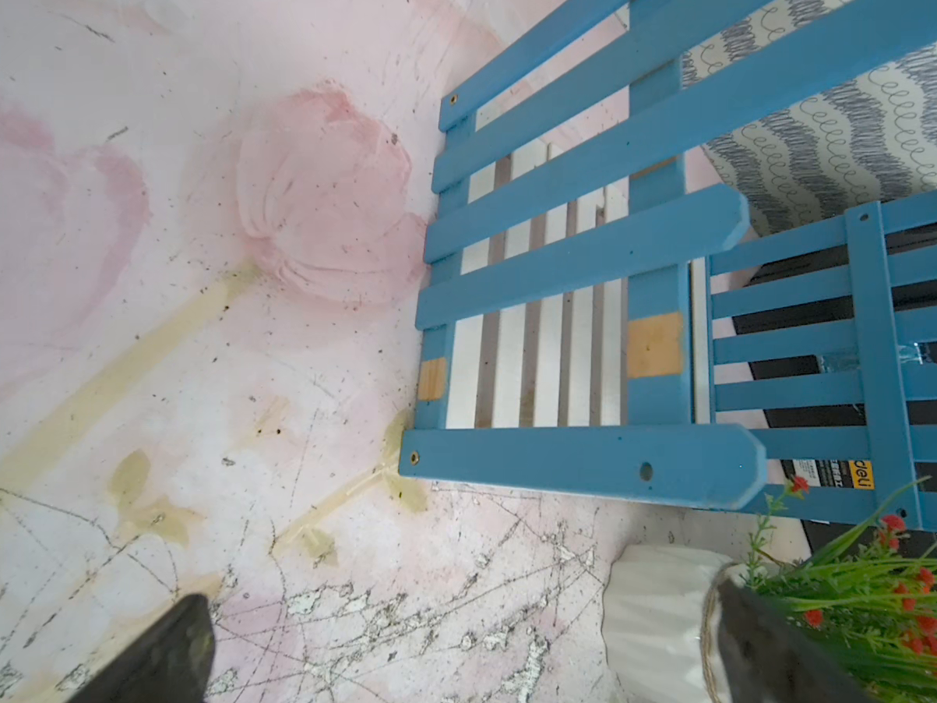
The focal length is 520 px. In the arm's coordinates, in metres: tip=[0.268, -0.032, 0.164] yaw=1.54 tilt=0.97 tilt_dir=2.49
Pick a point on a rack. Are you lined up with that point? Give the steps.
Rack: at (580, 259)
Where the gripper would land if lowered straight down: (220, 547)
Gap right in the picture ~ 0.086 m
Gap up in the picture ~ 0.101 m
Picture right, in the arm's axes = (cos(yaw), sin(yaw)) = (cos(1.54), sin(1.54)) = (0.031, 1.000)
Picture up, in the arm's axes = (-sin(yaw), cos(yaw)) = (-1.000, 0.031)
Move = gap right * picture right + gap up * picture up = 0.086 * (0.031, 1.000) + 0.101 * (-1.000, 0.031) = (-0.098, 0.089) m
Target = tip + move = (0.268, -0.032) + (-0.098, 0.089) = (0.170, 0.057) m
Distance to move = sqrt((-0.098)**2 + 0.089**2) = 0.132 m
Lined up (within 0.02 m)? 0.132 >= 0.02, so no
